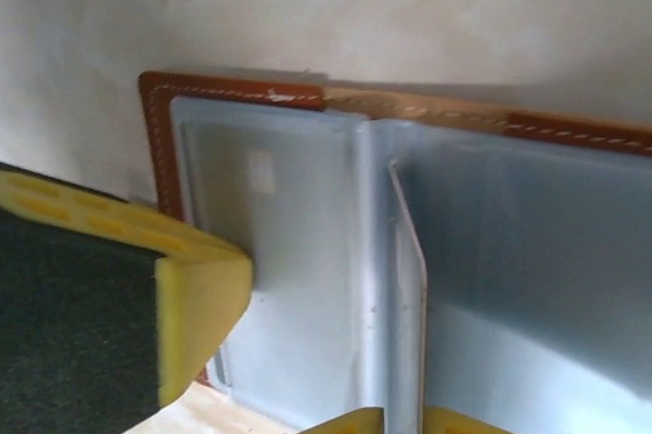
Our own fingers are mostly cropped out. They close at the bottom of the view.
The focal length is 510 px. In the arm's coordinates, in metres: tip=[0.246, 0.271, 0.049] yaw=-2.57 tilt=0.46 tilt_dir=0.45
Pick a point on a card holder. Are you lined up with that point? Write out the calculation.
Card holder: at (593, 305)
Spot straight below the gripper: (465, 333)
Offset right in the image ≈ 0.027 m
Offset up in the image ≈ 0.014 m
Image right, in the arm's axes = (cos(yaw), sin(yaw)) = (cos(-2.57), sin(-2.57)) = (-0.841, -0.541)
Image up, in the arm's axes = (-sin(yaw), cos(yaw)) = (0.541, -0.841)
Move = offset right · image right + offset up · image up = 0.027 · (-0.841, -0.541) + 0.014 · (0.541, -0.841) = (-0.015, -0.026) m
Target = tip + move = (0.246, 0.271) + (-0.015, -0.026) = (0.231, 0.245) m
Length of the move = √((-0.015)² + (-0.026)²) = 0.030 m
Lined up (within 0.02 m)? 0.030 ≥ 0.02, so no
